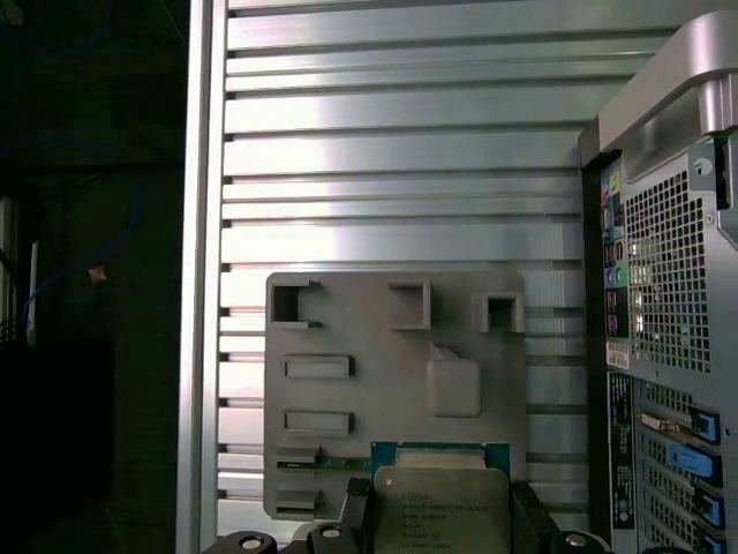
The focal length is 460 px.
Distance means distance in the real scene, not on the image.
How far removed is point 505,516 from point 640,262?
23.2cm

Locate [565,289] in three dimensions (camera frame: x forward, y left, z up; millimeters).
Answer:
(374, -162, -4)

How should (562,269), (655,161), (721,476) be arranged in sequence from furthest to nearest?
(562,269), (655,161), (721,476)

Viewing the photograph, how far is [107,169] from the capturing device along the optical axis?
4.184ft

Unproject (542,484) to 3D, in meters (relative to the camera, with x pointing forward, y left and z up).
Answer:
(0.368, -0.142, -0.163)

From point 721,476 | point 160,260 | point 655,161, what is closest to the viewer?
point 721,476

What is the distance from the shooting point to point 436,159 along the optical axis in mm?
391

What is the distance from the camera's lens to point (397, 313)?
1.259 ft

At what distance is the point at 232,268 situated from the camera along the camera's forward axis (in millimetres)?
410

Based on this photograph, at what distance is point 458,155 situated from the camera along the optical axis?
1.278 feet

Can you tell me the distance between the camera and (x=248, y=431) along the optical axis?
0.397 m

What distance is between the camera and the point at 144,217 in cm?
125.9

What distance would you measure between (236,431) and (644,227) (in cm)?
35.2

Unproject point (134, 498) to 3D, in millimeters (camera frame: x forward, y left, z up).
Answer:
(1228, 636, -582)

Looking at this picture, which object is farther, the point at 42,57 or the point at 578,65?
the point at 42,57

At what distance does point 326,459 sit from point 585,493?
0.210 metres

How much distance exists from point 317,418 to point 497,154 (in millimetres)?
268

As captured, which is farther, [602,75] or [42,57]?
[42,57]

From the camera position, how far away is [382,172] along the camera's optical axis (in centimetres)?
39.7

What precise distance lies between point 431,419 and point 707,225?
0.236 metres

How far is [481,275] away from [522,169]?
96 millimetres

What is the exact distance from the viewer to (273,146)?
0.410 metres

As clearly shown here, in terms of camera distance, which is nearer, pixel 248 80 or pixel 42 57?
pixel 248 80
